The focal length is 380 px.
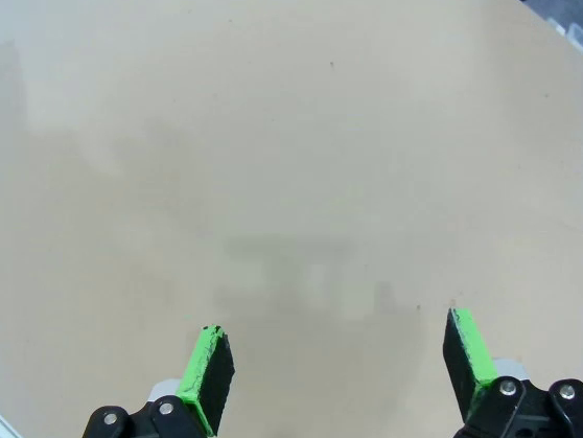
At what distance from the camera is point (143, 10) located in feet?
1.026

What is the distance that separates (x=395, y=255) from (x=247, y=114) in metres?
0.150

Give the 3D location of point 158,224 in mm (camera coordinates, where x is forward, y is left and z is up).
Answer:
(263, 96, -3)

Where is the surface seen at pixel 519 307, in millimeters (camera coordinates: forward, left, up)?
(247, -172, -65)

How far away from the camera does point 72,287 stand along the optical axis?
0.831 feet

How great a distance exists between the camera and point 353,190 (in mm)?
266

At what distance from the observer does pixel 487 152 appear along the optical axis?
273mm

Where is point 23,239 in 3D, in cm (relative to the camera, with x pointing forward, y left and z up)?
(26.3, 22.3, -1.4)

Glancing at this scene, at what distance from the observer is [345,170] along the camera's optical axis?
270 millimetres

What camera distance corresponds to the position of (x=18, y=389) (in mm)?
234

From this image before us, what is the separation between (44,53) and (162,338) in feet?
1.008

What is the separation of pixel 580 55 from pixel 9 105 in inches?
23.28

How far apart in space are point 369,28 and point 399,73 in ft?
0.169

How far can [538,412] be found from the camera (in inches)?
3.07

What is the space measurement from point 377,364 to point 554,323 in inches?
5.94

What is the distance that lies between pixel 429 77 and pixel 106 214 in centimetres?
27.8

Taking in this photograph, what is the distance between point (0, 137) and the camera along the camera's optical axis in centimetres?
28.7

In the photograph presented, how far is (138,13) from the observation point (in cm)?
31.3
